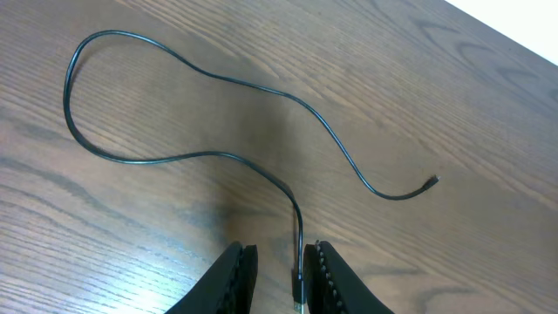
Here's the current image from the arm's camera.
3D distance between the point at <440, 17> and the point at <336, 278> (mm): 646
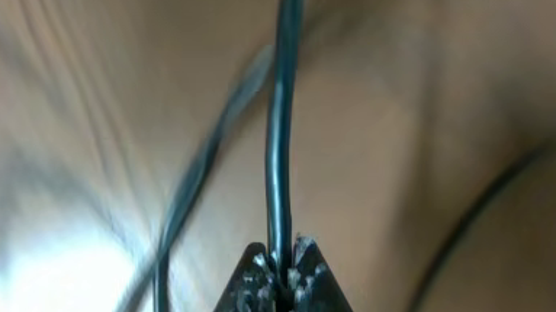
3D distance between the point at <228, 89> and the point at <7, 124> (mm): 116
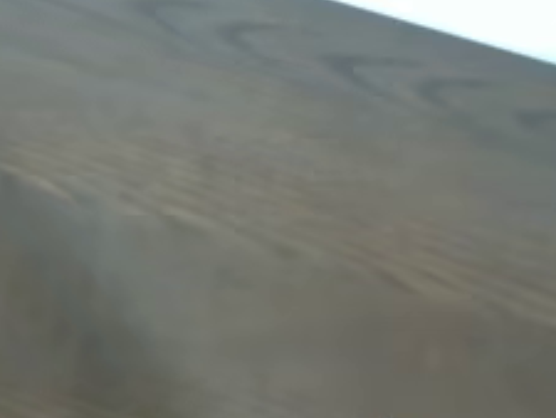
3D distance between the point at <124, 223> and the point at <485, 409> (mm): 295
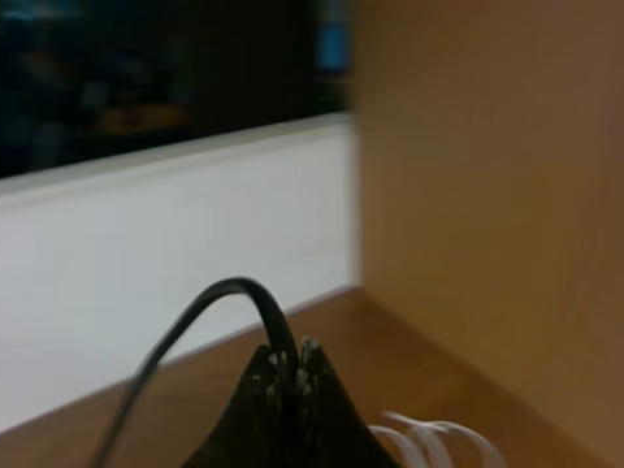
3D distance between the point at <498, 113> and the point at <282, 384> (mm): 587
